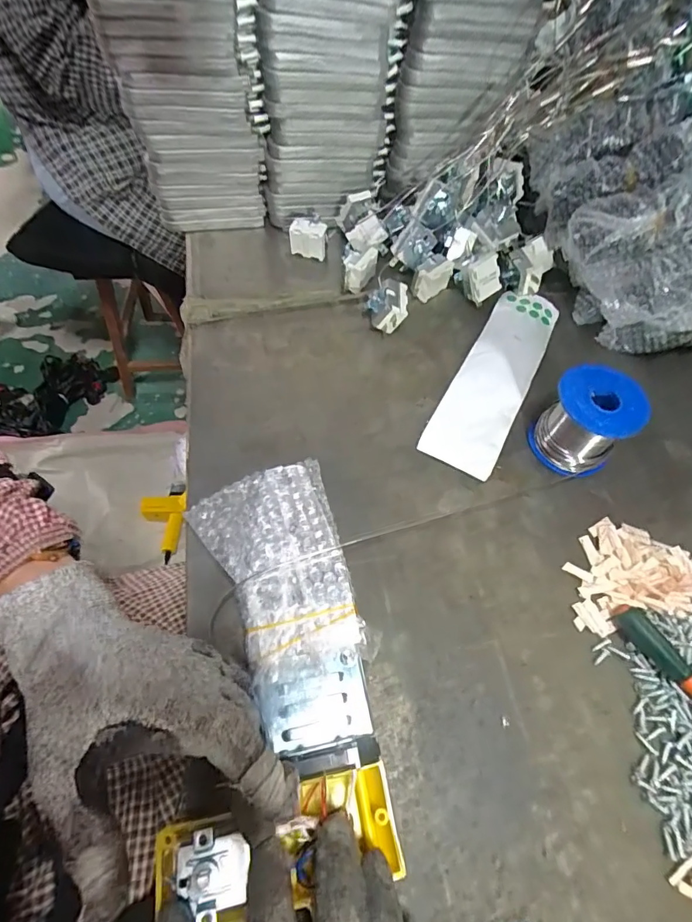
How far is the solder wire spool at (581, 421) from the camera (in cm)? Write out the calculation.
Opposite edges: (543, 465), (631, 377)
Real size ≈ 9.5 cm
Size in the image = √((631 − 543)² + (465 − 377)²) = 124 px
Focal length ≈ 450 px
Distance = focal length × real size / size in the image = 450 × 9.5 / 124 = 34.5 cm
